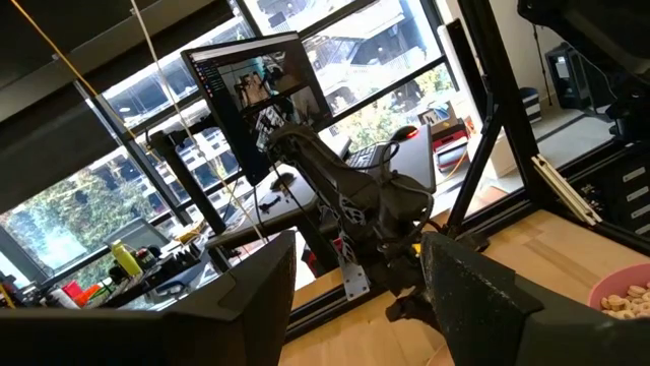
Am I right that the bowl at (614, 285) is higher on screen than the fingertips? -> No.
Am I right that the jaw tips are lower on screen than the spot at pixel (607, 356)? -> No.
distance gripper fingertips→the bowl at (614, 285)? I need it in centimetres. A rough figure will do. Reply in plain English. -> I estimate 44 cm.
